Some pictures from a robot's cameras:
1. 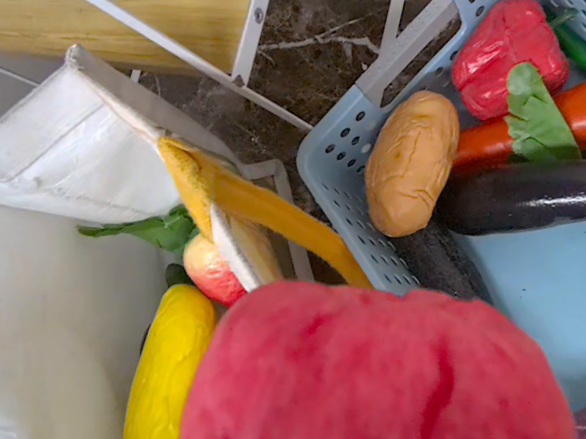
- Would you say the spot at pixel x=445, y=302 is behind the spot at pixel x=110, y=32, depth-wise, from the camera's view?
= No.
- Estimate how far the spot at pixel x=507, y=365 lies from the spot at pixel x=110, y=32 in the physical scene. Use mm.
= 345
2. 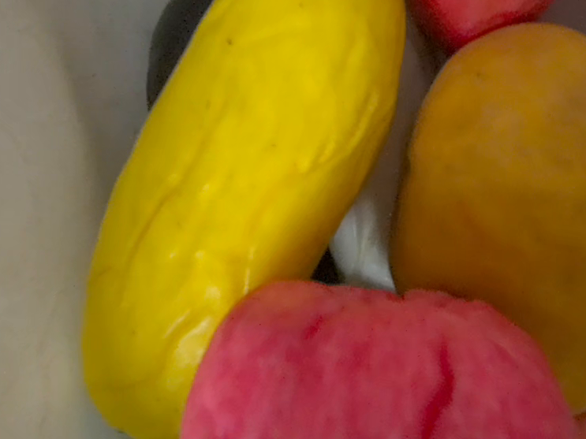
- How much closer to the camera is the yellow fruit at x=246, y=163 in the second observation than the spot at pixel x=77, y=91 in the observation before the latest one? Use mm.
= 179
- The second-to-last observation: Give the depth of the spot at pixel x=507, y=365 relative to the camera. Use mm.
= 69
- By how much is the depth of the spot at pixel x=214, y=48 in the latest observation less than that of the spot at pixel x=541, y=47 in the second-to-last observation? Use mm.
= 205
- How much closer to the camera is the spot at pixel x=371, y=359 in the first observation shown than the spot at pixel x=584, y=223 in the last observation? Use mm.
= 23
